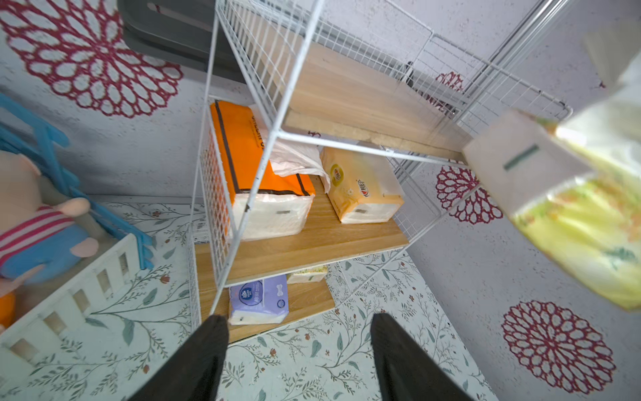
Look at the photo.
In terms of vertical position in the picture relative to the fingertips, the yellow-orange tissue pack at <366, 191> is further up.
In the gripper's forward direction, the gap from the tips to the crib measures 144 millimeters.
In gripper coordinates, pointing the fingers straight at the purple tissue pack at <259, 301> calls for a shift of 79 millimeters to the left and 235 millimeters down.
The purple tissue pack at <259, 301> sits 324 millimeters from the gripper's fingertips.
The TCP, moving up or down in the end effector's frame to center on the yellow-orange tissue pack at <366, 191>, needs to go 44 millimeters down.
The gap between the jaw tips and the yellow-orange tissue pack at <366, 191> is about 240 millimeters.
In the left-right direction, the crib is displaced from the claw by 314 millimeters to the left.
